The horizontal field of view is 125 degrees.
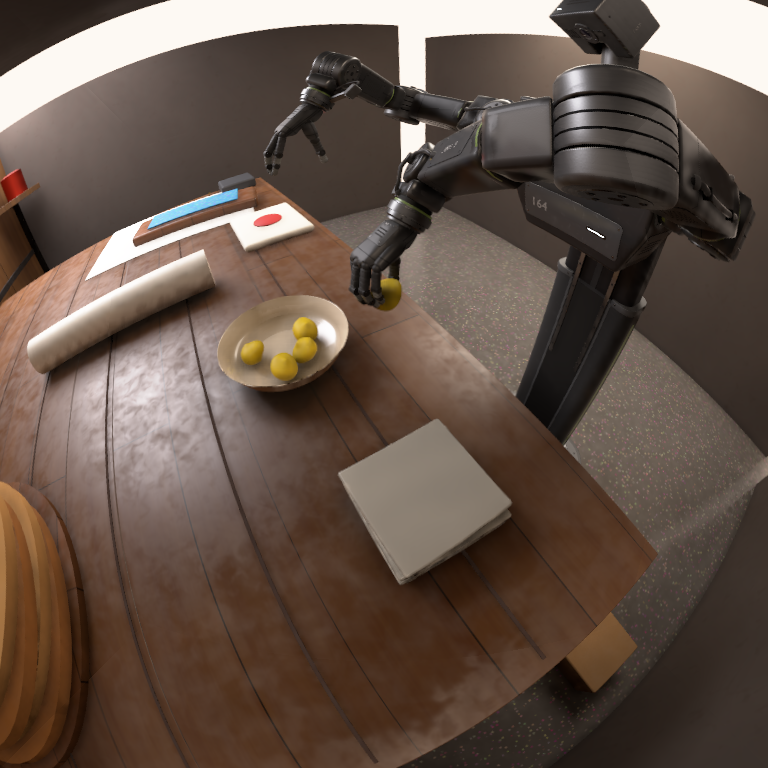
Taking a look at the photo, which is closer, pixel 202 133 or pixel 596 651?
pixel 596 651

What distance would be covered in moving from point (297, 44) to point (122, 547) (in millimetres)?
3079

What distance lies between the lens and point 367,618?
37.6 cm

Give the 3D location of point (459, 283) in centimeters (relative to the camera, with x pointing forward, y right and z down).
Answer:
(220.4, 49.2, -65.5)

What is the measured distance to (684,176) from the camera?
0.504 feet

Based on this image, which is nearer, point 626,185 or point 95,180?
point 626,185

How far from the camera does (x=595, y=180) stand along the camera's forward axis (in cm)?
16.0

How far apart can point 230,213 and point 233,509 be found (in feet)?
4.133

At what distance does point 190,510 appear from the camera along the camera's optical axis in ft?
1.547

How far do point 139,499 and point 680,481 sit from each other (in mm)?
1968

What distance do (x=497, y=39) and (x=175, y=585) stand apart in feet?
10.421

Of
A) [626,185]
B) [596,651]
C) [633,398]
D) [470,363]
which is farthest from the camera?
[633,398]

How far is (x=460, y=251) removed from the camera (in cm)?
249.9

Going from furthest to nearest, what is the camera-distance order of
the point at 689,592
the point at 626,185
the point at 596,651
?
the point at 689,592 > the point at 596,651 > the point at 626,185

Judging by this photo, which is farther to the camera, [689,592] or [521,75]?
[521,75]

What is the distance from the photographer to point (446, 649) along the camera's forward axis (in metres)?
0.344

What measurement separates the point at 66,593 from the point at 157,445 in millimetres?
329

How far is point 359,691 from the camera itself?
31.1 cm

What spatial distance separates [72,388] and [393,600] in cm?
88.6

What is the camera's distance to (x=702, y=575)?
90.1cm

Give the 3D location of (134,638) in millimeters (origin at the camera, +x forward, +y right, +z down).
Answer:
(324, -360, 367)

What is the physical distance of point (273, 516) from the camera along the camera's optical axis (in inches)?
18.52

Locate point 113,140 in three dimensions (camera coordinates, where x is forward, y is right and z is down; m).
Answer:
(1.526, -1.890, -1.701)
